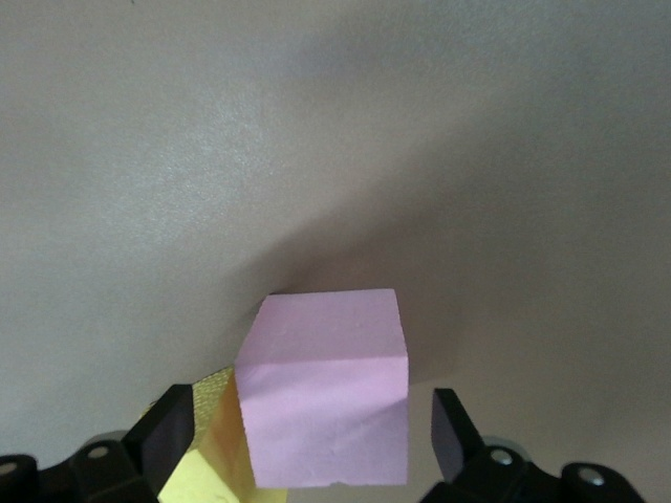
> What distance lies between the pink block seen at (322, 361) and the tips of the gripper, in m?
0.032m
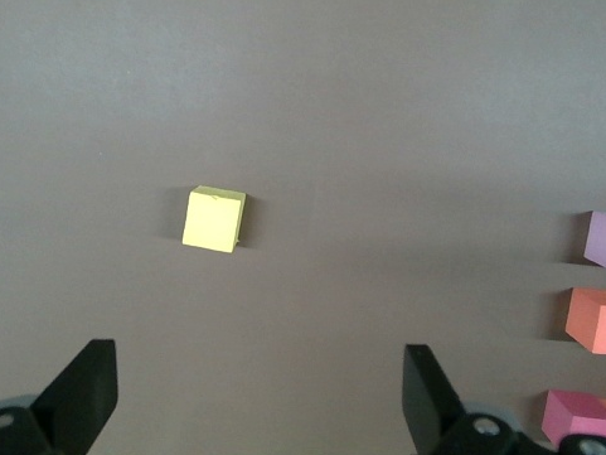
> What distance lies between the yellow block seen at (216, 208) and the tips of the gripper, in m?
0.407m
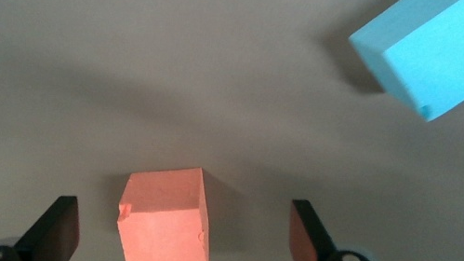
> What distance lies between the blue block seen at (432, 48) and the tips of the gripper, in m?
0.172m
